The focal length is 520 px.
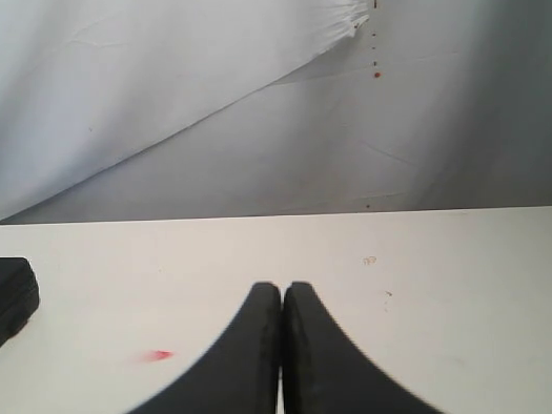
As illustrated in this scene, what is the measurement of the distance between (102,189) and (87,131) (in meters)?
0.117

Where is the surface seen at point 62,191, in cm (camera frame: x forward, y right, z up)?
(96.7, -39.7, 2.8)

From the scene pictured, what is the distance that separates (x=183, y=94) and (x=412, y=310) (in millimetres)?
559

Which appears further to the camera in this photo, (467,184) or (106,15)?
(467,184)

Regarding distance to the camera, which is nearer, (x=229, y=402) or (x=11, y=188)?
(x=229, y=402)

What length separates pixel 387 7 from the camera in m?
0.820

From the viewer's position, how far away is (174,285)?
567 mm

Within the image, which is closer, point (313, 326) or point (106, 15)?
point (313, 326)

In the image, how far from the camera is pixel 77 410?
1.349 feet

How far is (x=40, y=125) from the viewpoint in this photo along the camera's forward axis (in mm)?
902

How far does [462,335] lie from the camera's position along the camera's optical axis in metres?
0.462

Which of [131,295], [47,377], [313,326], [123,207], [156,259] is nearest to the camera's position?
[313,326]

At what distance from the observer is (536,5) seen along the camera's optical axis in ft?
2.649

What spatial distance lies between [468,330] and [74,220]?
77.8 cm

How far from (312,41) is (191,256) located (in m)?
0.422

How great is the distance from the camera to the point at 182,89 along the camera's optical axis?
87.6cm

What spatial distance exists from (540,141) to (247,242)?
0.576 m

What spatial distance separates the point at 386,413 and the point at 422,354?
40.6 centimetres

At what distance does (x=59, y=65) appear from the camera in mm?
854

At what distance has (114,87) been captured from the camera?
872 mm

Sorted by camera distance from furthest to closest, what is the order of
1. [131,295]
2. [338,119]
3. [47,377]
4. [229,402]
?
[338,119], [131,295], [47,377], [229,402]

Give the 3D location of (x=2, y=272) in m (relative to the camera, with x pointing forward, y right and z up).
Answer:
(0.511, -0.267, -0.064)

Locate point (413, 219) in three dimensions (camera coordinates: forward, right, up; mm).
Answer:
(672, 178, -16)
